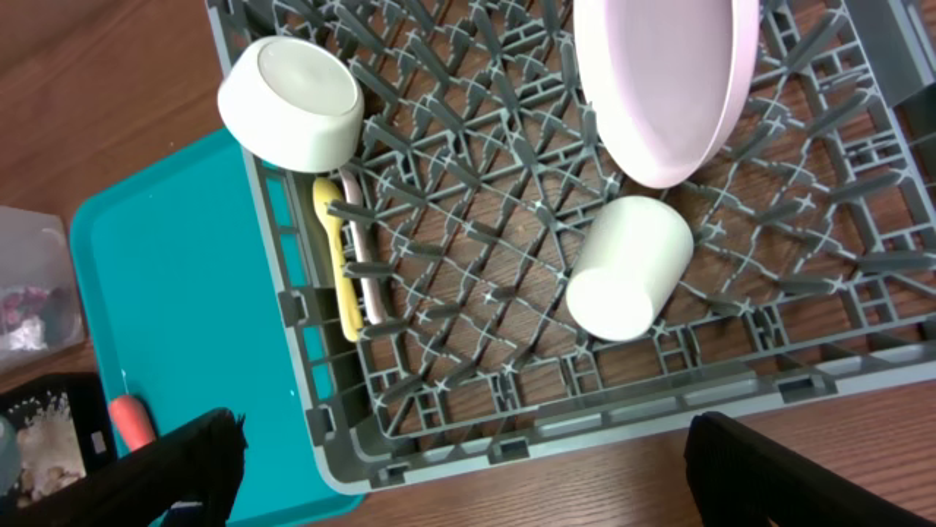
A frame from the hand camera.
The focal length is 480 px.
### Compute the distance between the fingertips and the white bowl at x=290, y=100.
[a] 0.640 m
[b] 0.333 m
b

